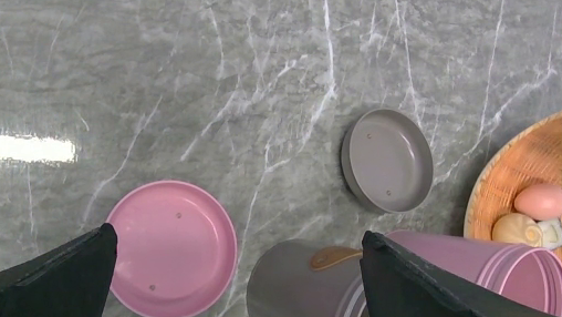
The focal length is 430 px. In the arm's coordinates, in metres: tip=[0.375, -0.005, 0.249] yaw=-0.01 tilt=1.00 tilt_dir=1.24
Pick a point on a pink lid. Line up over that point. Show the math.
Pink lid: pixel (175, 265)
Going straight down, the gripper lands at: (126, 219)
Offset right in the image ≈ 0.041 m
Offset up in the image ≈ -0.040 m
Image right, in the arm's axes = (cos(yaw), sin(yaw)) = (cos(-0.01), sin(-0.01)) = (1.000, -0.010)
Image up, in the arm's axes = (-sin(yaw), cos(yaw)) = (0.010, 1.000)
Move = offset right × image right + offset up × image up = 0.041 × (1.000, -0.010) + (-0.040) × (0.010, 1.000) = (0.041, -0.040) m
New position = tip + move = (0.375, -0.005) + (0.041, -0.040) = (0.416, -0.045) m
Length of the move = √(0.041² + (-0.040)²) = 0.057 m
Lined up before moving (within 0.02 m)? 0.057 ≥ 0.02, so no
